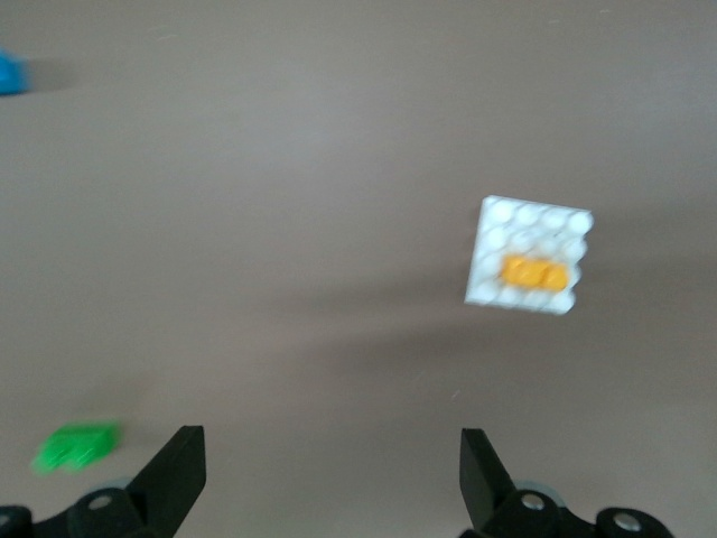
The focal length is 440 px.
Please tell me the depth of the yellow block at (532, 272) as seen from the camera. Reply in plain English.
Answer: The camera depth at the yellow block at (532, 272) is 483 mm.
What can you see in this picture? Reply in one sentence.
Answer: Two black gripper fingers are over a plain grey-brown surface holding a white studded plate with a small yellow-orange brick on it, a green brick, and part of a blue object at the left edge.
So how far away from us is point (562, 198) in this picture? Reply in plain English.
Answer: The distance from the camera to point (562, 198) is 514 mm.
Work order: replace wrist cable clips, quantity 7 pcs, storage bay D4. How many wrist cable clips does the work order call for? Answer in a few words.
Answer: 7 pcs
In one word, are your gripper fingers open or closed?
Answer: Open
